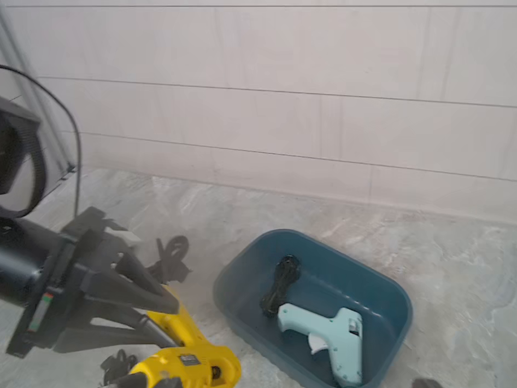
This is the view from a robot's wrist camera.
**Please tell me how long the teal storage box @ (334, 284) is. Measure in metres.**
0.246 m.

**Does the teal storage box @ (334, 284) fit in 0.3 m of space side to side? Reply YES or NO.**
YES.

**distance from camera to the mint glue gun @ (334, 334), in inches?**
18.6 in.

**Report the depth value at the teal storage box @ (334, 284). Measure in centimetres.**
56.0 cm.

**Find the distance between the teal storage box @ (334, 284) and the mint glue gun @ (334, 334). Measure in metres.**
0.096 m.

